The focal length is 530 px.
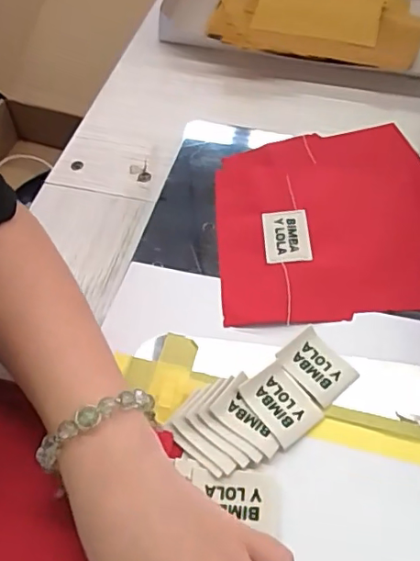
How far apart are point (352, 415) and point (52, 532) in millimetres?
189

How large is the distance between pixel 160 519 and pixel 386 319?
21.7 cm

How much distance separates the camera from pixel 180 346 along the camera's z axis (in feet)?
1.224

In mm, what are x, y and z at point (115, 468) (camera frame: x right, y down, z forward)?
(-45, 89, 259)

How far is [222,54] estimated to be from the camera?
0.576m

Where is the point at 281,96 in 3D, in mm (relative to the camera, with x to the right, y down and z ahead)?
(75, -193, 554)

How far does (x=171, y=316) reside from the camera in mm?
389

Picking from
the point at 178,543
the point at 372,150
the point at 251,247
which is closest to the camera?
the point at 178,543

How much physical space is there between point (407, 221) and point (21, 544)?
0.347m

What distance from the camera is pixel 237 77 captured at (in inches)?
22.51

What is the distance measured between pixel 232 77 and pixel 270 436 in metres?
0.396

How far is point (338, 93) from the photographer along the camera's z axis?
21.77 inches

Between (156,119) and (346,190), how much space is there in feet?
0.697

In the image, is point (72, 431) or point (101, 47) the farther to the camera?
point (101, 47)

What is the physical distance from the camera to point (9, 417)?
33.3 cm

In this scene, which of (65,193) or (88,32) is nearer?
(65,193)

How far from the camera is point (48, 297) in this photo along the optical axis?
1.030ft

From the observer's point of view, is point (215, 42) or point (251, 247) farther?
point (215, 42)

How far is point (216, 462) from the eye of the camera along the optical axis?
1.072 feet

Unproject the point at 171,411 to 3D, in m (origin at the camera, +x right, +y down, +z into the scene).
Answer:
(-0.025, 0.084, 0.346)

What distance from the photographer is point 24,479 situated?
1.016 ft

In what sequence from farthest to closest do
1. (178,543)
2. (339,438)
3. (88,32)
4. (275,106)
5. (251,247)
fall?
1. (88,32)
2. (275,106)
3. (251,247)
4. (339,438)
5. (178,543)

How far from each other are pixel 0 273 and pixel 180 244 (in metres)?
0.154
